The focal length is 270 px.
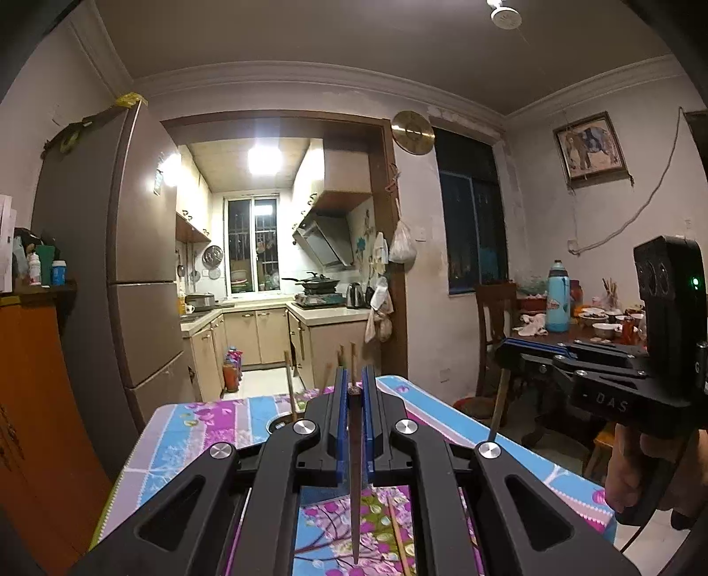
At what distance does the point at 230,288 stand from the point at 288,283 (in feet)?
2.636

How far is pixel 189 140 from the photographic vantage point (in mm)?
1344

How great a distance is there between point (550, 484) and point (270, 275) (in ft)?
12.201

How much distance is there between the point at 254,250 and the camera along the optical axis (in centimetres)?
351.9

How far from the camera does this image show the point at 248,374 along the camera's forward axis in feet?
9.712

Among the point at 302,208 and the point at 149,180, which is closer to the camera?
the point at 149,180

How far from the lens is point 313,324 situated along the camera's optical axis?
177.9 centimetres

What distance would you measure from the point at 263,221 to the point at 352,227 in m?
1.722

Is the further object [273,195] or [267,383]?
[273,195]

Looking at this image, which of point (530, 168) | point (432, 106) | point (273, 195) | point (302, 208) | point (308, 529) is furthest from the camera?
point (273, 195)

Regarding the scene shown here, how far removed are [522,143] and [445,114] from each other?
821 mm

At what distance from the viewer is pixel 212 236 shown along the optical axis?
10.474 feet

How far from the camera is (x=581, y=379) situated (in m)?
0.100

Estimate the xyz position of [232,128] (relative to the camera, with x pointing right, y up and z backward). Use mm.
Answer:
(-766, 1097, -1352)

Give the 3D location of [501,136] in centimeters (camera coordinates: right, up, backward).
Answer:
(141.5, 157.0, -196.1)

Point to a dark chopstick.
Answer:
(355,487)

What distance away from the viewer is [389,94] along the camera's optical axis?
1.563 meters

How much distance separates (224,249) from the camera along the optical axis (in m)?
3.317
